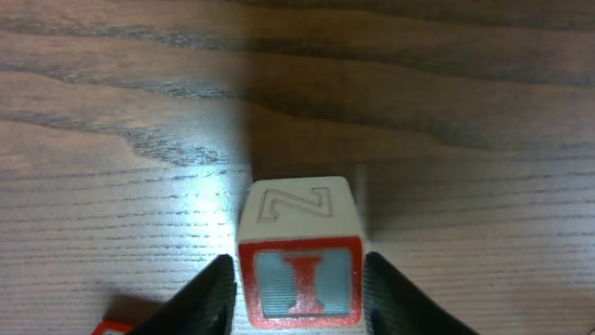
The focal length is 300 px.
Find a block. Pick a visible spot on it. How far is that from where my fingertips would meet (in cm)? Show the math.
Where the fingertips would meet: pixel (293, 277), depth ~ 9.5 cm
Block: pixel (300, 231), depth ~ 7.3 cm
Ahead = object depth - fingertip depth = 7.3 - 9.5 = -2.2 cm
Right of the fingertips ~ 0.2 cm
Down from the fingertips ~ -1.9 cm
Straight-line distance = sqrt(ahead**2 + right**2 + down**2) = sqrt((-2.2)**2 + 0.2**2 + (-1.9)**2) = 2.9 cm
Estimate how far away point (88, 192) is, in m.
0.100
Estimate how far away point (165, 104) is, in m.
0.088
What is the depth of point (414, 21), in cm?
7.9
